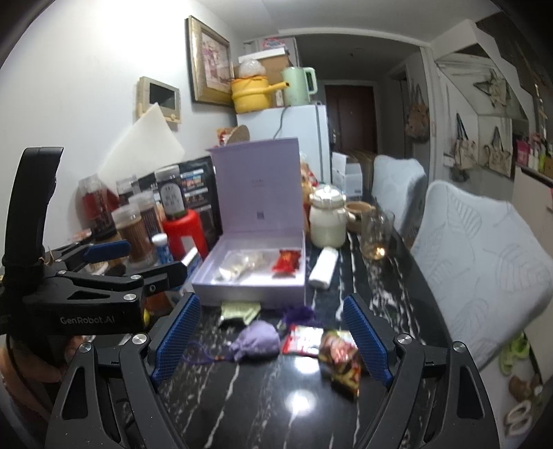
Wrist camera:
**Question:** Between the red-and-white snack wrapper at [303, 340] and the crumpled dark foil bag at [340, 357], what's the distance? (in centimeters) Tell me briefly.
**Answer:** It comes to 8.5 cm.

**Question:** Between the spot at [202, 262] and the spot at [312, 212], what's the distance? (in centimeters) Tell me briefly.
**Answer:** It comes to 29.8 cm.

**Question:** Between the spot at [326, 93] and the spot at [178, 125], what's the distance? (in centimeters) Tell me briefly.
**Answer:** It comes to 355.7 cm.

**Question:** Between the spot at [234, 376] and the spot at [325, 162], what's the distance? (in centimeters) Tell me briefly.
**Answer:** It comes to 112.2 cm.

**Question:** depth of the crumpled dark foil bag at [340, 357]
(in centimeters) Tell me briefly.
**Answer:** I'd estimate 23.4 cm.

